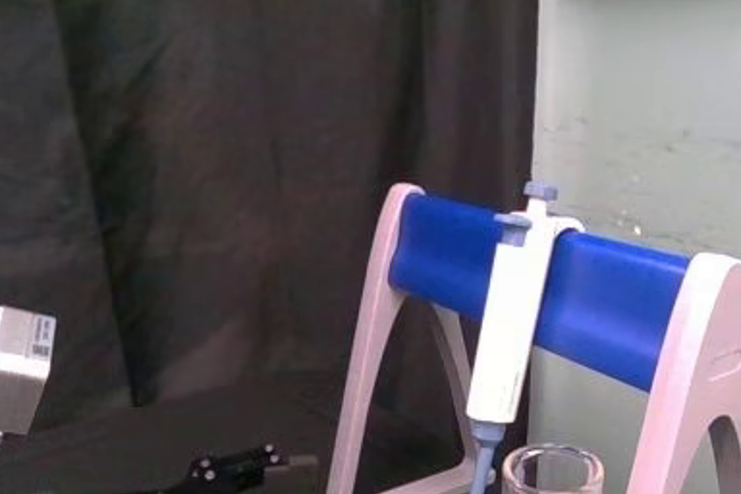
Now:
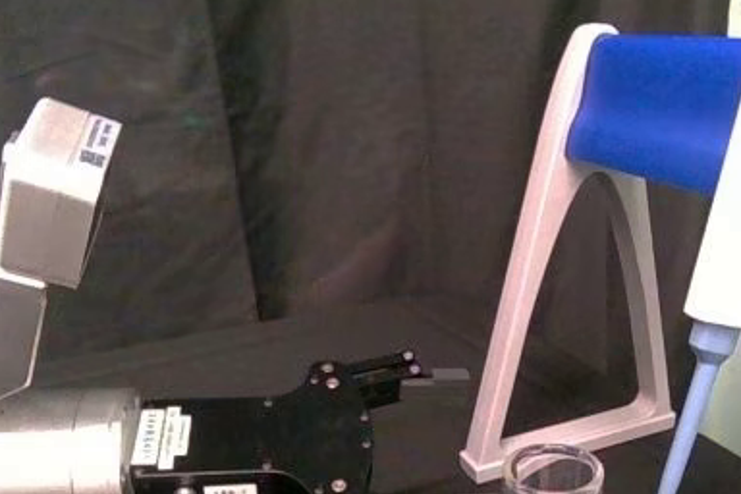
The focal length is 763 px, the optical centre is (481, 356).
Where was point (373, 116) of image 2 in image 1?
[233, 224]
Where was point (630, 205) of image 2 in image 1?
[442, 315]
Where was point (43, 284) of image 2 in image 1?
[0, 433]
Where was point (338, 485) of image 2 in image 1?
out of view
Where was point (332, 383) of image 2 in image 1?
[210, 475]
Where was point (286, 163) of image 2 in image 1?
[156, 266]
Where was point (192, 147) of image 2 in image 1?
[68, 258]
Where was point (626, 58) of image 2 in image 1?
[427, 216]
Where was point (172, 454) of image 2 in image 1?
out of view
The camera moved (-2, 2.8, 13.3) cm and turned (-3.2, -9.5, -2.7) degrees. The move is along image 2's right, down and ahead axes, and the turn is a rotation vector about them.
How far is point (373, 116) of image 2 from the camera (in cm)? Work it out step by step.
Same point in image 1: (233, 224)
Lens distortion: small
Without the rotation = (233, 224) rotated by (3.2, 9.5, 2.7) degrees = (372, 177)
Disparity in y = 177 - 116 = 61 px
Pixels from centre = 177 - 356 = -179 px
Depth = (focal length × move down - pixels from centre × move ahead) / disparity = (763 × 2.8 - (-179) × 13.3) / 61 = (2136.4 - (-2380.7)) / 61 = 4517.1 / 61 = 74.1 cm
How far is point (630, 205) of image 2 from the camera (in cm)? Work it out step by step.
Same point in image 1: (442, 315)
Lens distortion: small
Without the rotation = (442, 315) rotated by (3.2, 9.5, 2.7) degrees = (572, 273)
Disparity in y = 273 - 205 = 68 px
Pixels from centre = 273 - 356 = -83 px
Depth = (focal length × move down - pixels from centre × move ahead) / disparity = (763 × 2.8 - (-83) × 13.3) / 68 = (2136.4 - (-1103.9)) / 68 = 3240.3 / 68 = 47.7 cm
